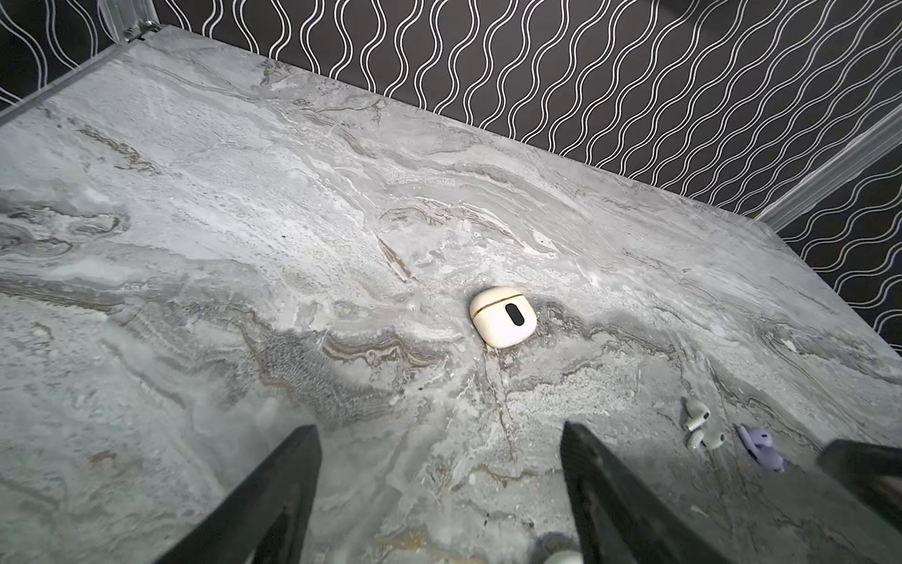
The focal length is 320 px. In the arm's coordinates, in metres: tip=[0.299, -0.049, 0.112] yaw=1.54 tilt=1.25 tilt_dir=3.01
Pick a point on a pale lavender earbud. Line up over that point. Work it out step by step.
Pale lavender earbud: at (759, 442)
Spot straight below the gripper: (377, 510)
Error right in the picture ≈ 0.324 m
Error up in the picture ≈ 0.056 m
Picture right, in the arm's axes = (cos(yaw), sin(yaw)) = (cos(1.54), sin(1.54)) = (0.031, 1.000)
Picture up, in the arm's axes = (-sin(yaw), cos(yaw)) = (-1.000, 0.031)
Move = error right × picture right + error up × picture up = 0.324 × (0.031, 1.000) + 0.056 × (-1.000, 0.031) = (-0.046, 0.326) m
Goal = tip + move = (0.299, -0.049) + (-0.046, 0.326) = (0.253, 0.277) m
Length of the move = √((-0.046)² + 0.326²) = 0.329 m
Lined up to begin with (within 0.02 m)? 0.329 ≥ 0.02, so no
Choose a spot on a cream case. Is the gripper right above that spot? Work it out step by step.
Cream case: at (503, 317)
Spot straight below the gripper: (377, 510)
Error right in the picture ≈ 0.077 m
Error up in the picture ≈ 0.113 m
Picture right, in the arm's axes = (cos(yaw), sin(yaw)) = (cos(1.54), sin(1.54)) = (0.031, 1.000)
Picture up, in the arm's axes = (-sin(yaw), cos(yaw)) = (-1.000, 0.031)
Move = error right × picture right + error up × picture up = 0.077 × (0.031, 1.000) + 0.113 × (-1.000, 0.031) = (-0.111, 0.081) m
Goal = tip + move = (0.299, -0.049) + (-0.111, 0.081) = (0.188, 0.032) m
Length of the move = √((-0.111)² + 0.081²) = 0.137 m
Lined up (within 0.02 m)? 0.137 ≥ 0.02, so no
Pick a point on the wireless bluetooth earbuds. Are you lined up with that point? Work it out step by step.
Wireless bluetooth earbuds: at (698, 416)
Spot straight below the gripper: (377, 510)
Error right in the picture ≈ 0.261 m
Error up in the picture ≈ 0.069 m
Picture right, in the arm's axes = (cos(yaw), sin(yaw)) = (cos(1.54), sin(1.54)) = (0.031, 1.000)
Picture up, in the arm's axes = (-sin(yaw), cos(yaw)) = (-1.000, 0.031)
Move = error right × picture right + error up × picture up = 0.261 × (0.031, 1.000) + 0.069 × (-1.000, 0.031) = (-0.061, 0.263) m
Goal = tip + move = (0.299, -0.049) + (-0.061, 0.263) = (0.238, 0.214) m
Length of the move = √((-0.061)² + 0.263²) = 0.270 m
Lined up (within 0.02 m)? 0.270 ≥ 0.02, so no
